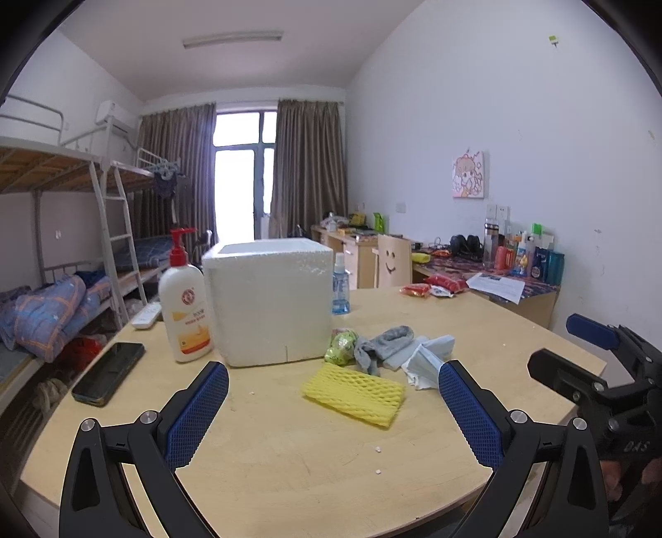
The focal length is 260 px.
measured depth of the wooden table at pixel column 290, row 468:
18.6cm
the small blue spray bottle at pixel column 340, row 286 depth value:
52.6cm
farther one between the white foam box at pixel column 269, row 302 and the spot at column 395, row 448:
The white foam box at pixel column 269, row 302
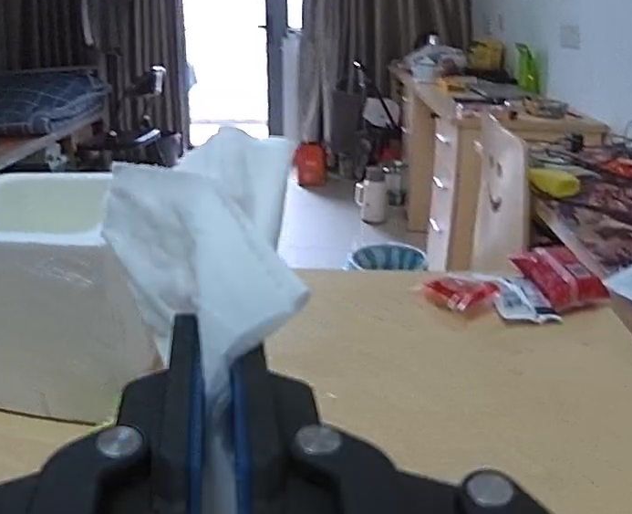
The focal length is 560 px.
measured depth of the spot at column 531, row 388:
47.3cm
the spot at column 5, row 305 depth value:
35.7cm
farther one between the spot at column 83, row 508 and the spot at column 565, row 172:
The spot at column 565, row 172
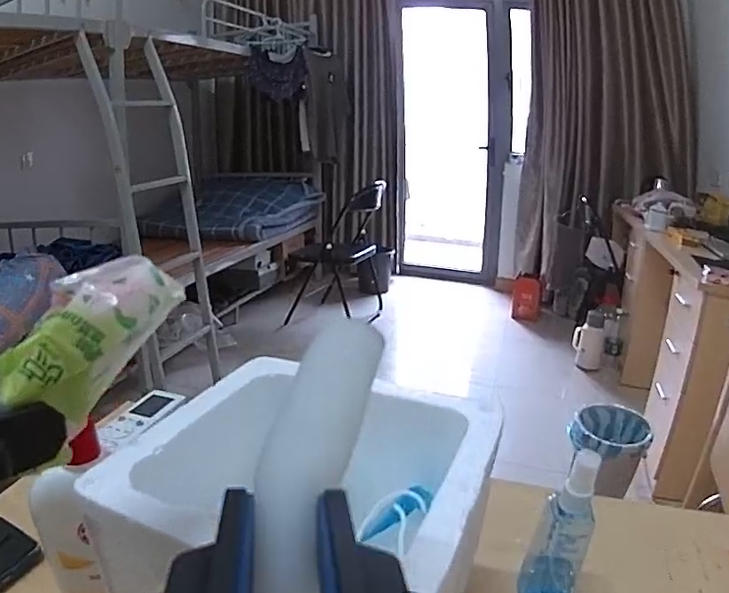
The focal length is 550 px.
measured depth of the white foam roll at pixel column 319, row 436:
13.5cm
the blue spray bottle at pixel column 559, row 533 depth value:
32.3cm
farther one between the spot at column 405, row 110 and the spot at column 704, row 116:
The spot at column 405, row 110
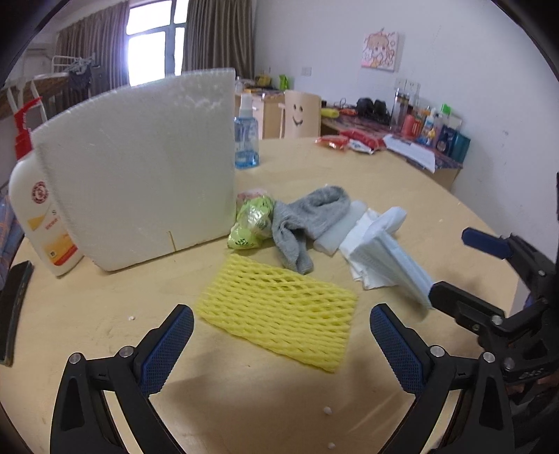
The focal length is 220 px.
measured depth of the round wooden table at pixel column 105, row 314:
13.7cm
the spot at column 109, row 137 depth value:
10.0cm
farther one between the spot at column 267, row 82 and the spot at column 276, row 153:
The spot at column 267, row 82
